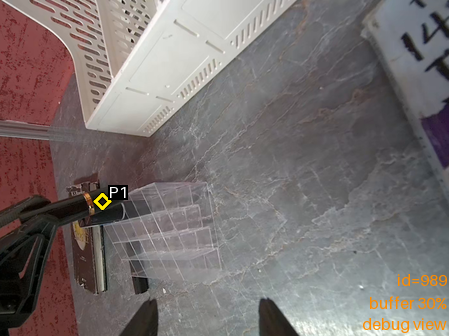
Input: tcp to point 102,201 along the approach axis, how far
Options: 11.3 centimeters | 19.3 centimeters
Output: 11.3 centimeters
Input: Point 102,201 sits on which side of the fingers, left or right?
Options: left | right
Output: left
